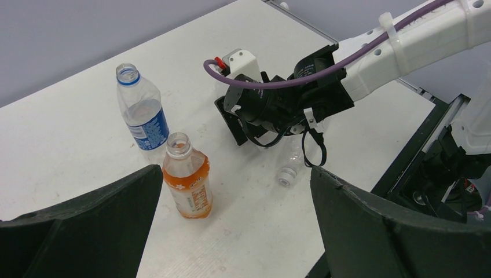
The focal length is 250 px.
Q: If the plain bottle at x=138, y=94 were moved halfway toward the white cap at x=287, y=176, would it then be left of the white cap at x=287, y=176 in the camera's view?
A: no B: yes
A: B
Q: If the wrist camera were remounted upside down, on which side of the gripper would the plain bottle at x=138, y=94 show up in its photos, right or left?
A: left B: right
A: B
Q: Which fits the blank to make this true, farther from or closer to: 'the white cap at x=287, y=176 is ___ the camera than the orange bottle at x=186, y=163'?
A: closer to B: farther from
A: B
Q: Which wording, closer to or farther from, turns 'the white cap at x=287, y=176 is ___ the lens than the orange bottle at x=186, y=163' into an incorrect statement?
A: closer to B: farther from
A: A
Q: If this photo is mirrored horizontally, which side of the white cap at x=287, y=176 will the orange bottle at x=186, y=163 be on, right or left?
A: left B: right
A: B
